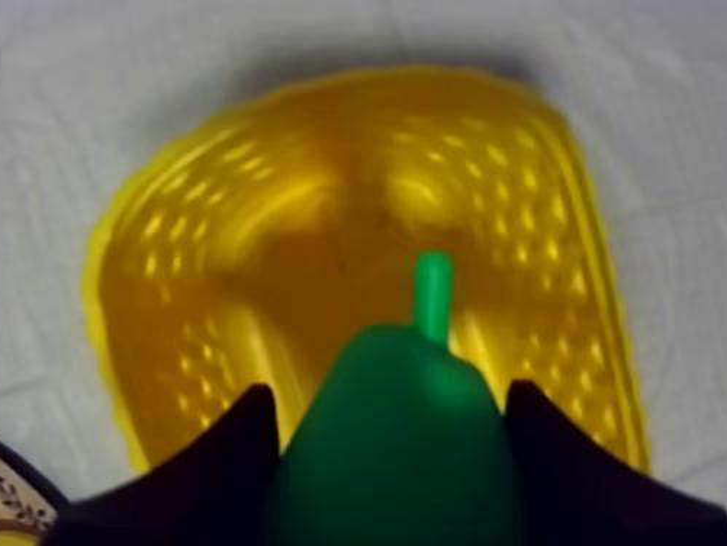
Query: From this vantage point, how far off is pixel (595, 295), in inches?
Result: I'd estimate 8.0in.
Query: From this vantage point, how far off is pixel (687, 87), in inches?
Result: I'd estimate 11.3in.
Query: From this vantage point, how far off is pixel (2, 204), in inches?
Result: I'd estimate 11.1in.
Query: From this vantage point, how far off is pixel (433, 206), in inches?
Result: I'd estimate 11.1in.
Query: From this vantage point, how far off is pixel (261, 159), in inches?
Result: I'd estimate 9.1in.
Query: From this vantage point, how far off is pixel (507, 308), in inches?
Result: I'd estimate 10.5in.
